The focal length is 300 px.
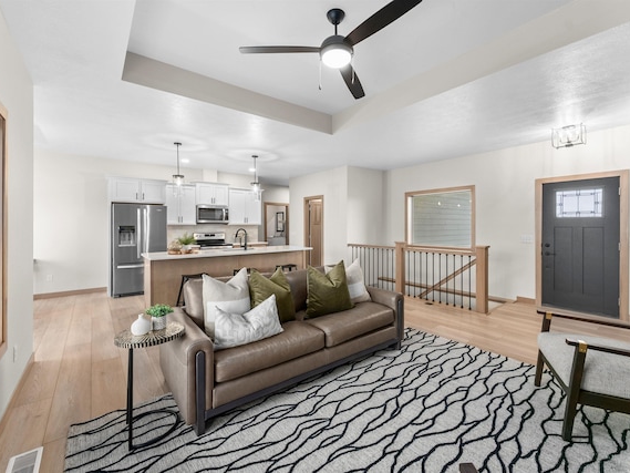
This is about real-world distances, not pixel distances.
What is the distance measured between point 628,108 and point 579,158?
3.66ft

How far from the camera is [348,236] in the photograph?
6.58 m

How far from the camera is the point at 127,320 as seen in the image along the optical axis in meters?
4.27

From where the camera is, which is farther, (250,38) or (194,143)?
(194,143)

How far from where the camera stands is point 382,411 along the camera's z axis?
211cm

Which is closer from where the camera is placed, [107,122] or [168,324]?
[168,324]

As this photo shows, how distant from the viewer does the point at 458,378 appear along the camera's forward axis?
8.35ft

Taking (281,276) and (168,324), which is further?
(281,276)

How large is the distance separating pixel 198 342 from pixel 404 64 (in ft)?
9.87

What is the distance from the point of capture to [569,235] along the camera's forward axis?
4423 mm

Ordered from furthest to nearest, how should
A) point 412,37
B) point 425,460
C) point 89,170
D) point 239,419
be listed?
point 89,170 > point 412,37 > point 239,419 > point 425,460

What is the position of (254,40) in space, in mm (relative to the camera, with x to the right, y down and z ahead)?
(-509, -1654, 2567)

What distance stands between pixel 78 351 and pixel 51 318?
1.66m

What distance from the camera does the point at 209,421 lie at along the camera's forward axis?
2.05 meters

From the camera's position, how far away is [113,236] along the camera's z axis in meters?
5.59

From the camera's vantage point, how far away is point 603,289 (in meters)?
4.13

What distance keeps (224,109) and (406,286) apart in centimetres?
525

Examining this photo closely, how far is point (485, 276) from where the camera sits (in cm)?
445

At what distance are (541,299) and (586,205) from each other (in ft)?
5.09

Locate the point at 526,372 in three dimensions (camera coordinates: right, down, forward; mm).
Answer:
(1873, 1204, 2610)

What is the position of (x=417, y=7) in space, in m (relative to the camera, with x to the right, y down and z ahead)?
(0.75, -1.65, 2.16)

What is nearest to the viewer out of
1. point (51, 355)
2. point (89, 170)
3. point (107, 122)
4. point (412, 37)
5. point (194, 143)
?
point (412, 37)

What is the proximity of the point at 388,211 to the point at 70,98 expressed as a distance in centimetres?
586
